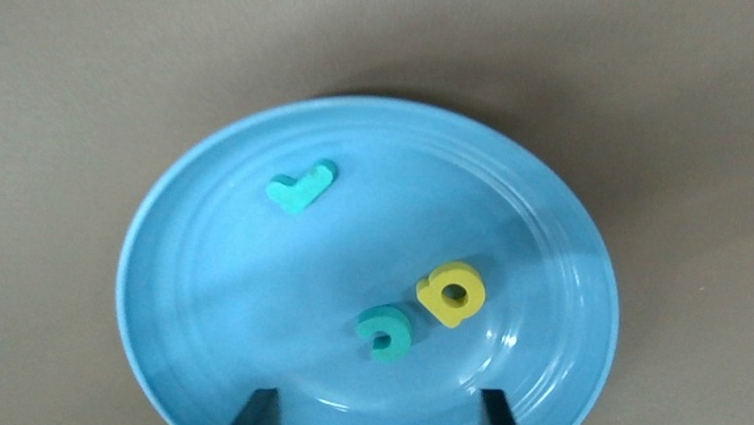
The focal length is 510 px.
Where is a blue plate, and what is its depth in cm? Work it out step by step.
Position in the image: (197, 279)
Edges: (116, 305), (618, 305)
Span in pixels = 618 − 116 = 502 px
Physical span ≈ 19.2 cm
Distance from the camera = focal length × physical span ÷ span in pixels = 510 × 19.2 ÷ 502 = 19.5 cm
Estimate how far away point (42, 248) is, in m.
0.215
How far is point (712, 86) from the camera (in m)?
0.186
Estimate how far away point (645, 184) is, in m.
0.202
